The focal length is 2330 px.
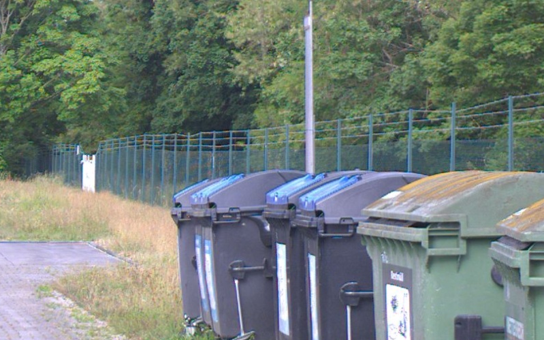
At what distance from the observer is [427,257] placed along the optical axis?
417 inches

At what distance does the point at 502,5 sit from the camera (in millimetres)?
73032

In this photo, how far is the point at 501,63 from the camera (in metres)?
68.8

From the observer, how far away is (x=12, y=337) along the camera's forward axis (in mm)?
21857

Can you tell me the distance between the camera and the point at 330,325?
1462cm
